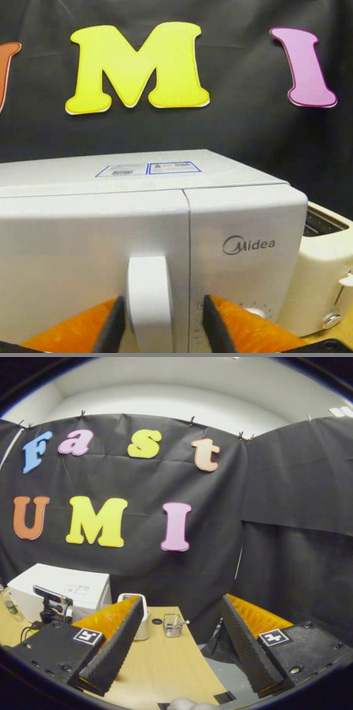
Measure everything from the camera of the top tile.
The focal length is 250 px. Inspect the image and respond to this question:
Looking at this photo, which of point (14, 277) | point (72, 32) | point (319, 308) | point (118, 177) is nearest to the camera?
point (14, 277)

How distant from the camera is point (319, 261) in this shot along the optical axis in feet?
0.61

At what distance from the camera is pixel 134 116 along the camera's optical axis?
536mm

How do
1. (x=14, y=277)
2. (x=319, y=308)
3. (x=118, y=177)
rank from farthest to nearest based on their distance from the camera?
(x=319, y=308)
(x=118, y=177)
(x=14, y=277)

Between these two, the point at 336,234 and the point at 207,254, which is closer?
the point at 207,254

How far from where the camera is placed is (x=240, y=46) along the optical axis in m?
0.55

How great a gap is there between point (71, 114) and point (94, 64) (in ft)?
0.48

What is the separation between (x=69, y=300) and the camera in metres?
0.12

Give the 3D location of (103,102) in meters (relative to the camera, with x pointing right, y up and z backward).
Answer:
(-0.165, 0.193, -0.521)

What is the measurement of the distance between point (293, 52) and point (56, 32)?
2.063 feet

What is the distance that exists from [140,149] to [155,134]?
51 mm

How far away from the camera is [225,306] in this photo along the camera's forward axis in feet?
0.37

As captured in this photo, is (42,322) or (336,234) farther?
(336,234)

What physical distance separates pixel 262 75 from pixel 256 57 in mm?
63

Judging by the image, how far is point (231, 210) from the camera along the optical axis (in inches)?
4.52

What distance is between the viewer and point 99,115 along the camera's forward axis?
0.52 metres

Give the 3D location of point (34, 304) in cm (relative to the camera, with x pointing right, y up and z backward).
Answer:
(-9.0, -9.0, -11.6)

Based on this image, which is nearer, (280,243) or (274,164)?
(280,243)

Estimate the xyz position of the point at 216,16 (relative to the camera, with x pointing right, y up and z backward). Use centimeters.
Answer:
(11.1, 50.1, -53.4)

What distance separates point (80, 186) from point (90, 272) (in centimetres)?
5.8

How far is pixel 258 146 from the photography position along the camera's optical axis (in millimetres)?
562

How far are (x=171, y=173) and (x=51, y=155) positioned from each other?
0.44 m

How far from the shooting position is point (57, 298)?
116mm
